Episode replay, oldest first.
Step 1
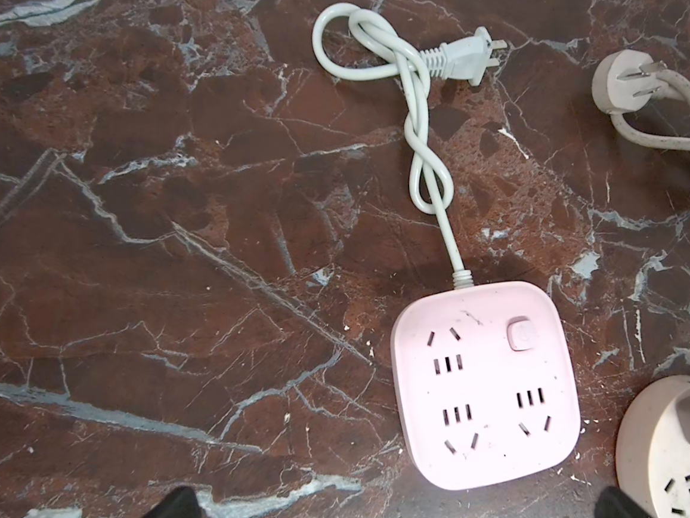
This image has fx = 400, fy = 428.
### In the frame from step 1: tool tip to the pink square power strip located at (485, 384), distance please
5.3 inches

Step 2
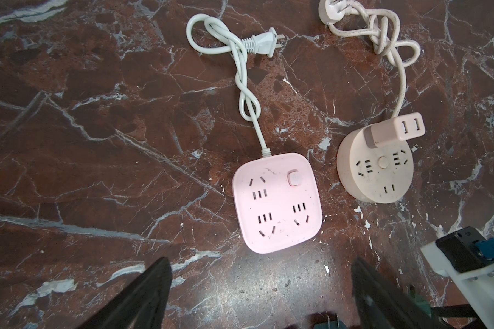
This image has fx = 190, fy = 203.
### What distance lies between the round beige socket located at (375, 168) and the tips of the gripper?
8.5 inches

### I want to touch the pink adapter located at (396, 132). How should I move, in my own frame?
5.9 inches to the right, then 1.0 inches up, then 5.2 inches forward

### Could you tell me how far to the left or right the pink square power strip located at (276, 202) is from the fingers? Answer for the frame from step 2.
0.7 inches to the right

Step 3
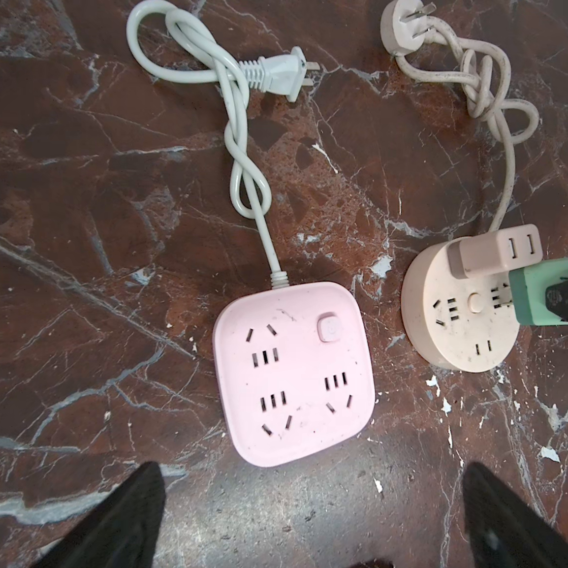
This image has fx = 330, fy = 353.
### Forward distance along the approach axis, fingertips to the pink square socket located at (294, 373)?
4.0 inches

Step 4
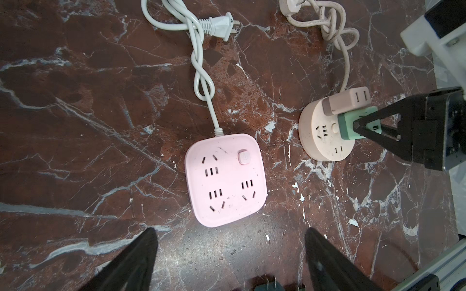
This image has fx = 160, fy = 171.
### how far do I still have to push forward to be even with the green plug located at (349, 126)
7.0 inches

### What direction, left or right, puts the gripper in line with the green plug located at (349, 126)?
right

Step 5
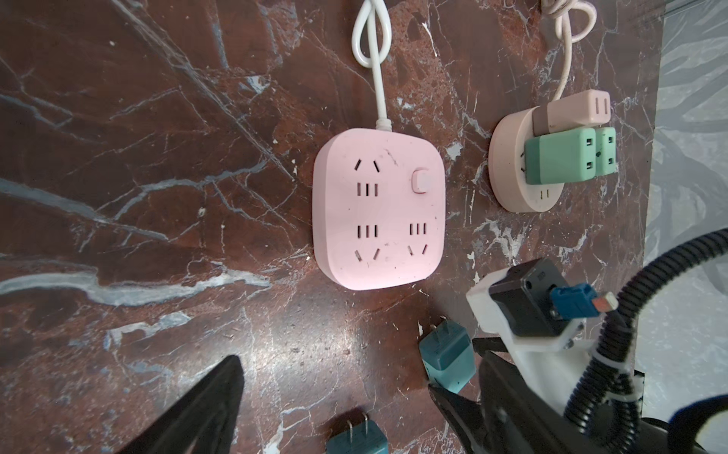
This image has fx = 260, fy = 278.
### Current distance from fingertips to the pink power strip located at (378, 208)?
3.8 inches

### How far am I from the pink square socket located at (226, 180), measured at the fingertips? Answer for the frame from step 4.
4.1 inches

